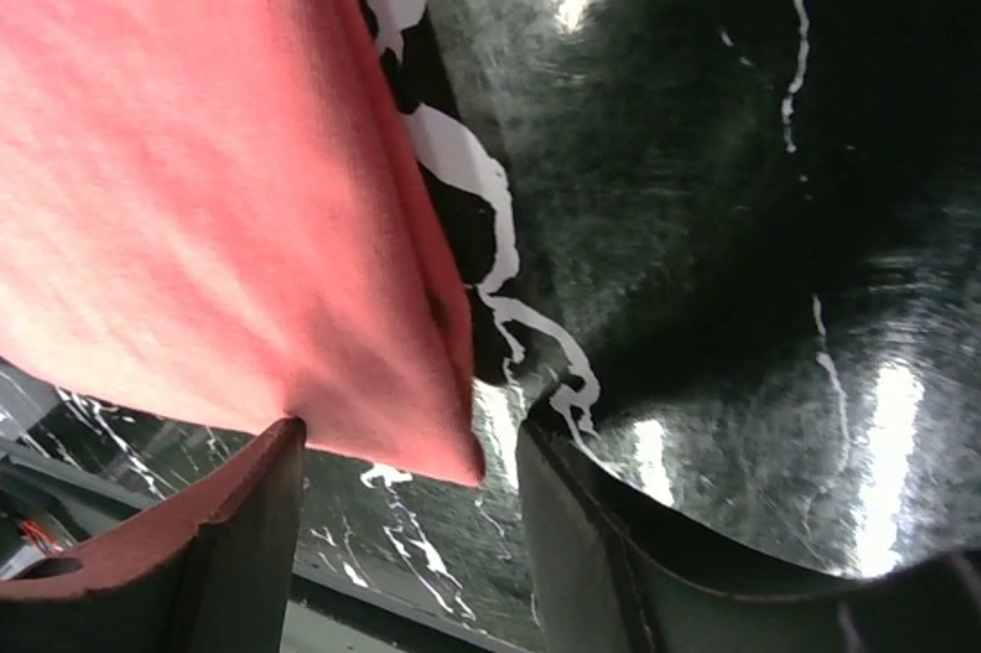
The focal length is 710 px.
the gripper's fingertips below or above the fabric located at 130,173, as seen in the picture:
below
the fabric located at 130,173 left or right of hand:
left
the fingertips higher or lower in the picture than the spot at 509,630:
higher
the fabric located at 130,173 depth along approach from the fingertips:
0.020 m
